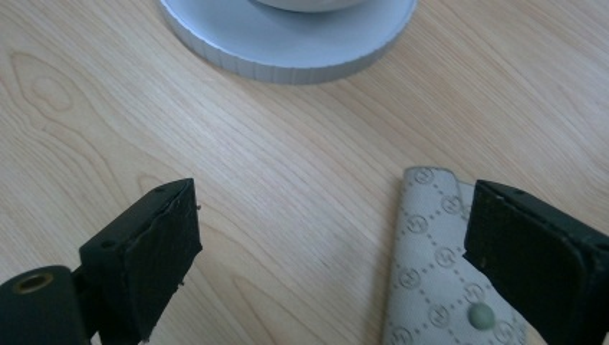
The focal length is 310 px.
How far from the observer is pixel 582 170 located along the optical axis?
0.608 ft

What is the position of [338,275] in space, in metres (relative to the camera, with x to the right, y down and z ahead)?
(0.016, 0.049, 0.149)

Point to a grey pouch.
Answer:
(433, 265)

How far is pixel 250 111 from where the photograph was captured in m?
0.170

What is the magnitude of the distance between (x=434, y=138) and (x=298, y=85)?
8.4cm

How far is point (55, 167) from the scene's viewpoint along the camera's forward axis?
0.148 meters

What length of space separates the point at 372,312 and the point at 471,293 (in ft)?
0.144

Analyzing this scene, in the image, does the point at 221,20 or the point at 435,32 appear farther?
the point at 435,32

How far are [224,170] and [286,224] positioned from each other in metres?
0.042

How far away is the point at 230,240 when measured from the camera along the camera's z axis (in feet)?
0.486

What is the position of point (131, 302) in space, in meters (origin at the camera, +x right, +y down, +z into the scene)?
(-0.034, 0.026, 0.061)

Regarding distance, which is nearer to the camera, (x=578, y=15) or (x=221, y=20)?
(x=221, y=20)

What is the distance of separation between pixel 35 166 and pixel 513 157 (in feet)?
0.831

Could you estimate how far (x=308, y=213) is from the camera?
15.7 centimetres

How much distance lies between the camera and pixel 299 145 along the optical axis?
0.167 metres

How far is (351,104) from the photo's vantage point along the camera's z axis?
0.588ft

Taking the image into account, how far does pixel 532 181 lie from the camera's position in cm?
17.9
